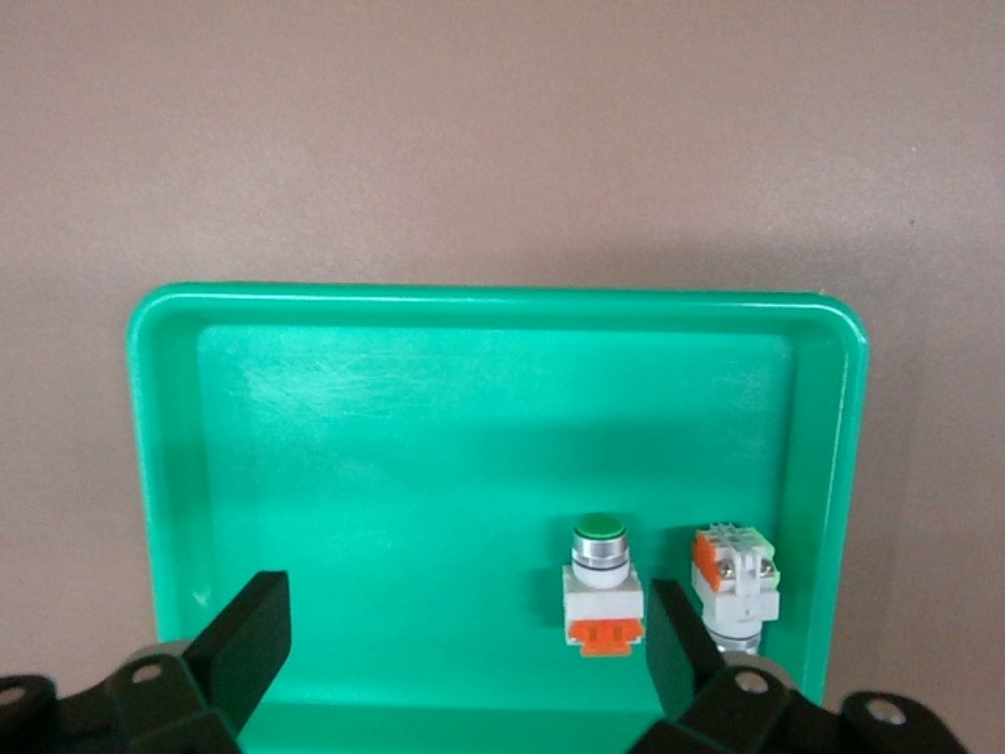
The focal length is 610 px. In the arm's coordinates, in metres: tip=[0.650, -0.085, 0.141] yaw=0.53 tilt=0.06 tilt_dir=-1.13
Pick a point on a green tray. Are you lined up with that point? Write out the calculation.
Green tray: pixel (402, 448)
Going straight down, the gripper lands at: (488, 465)
Offset right in the image ≈ -0.043 m
Offset up in the image ≈ 0.009 m
Image right, in the arm's axes = (cos(yaw), sin(yaw)) = (cos(0.53), sin(0.53)) = (0.863, 0.506)
Image up, in the arm's axes = (-sin(yaw), cos(yaw)) = (-0.506, 0.863)
Move = offset right × image right + offset up × image up = -0.043 × (0.863, 0.506) + 0.009 × (-0.506, 0.863) = (-0.042, -0.014) m
Target = tip + move = (0.650, -0.085) + (-0.042, -0.014) = (0.608, -0.099) m
Distance to move = √((-0.042)² + (-0.014)²) = 0.044 m
Lined up (within 0.02 m)? 0.044 ≥ 0.02, so no
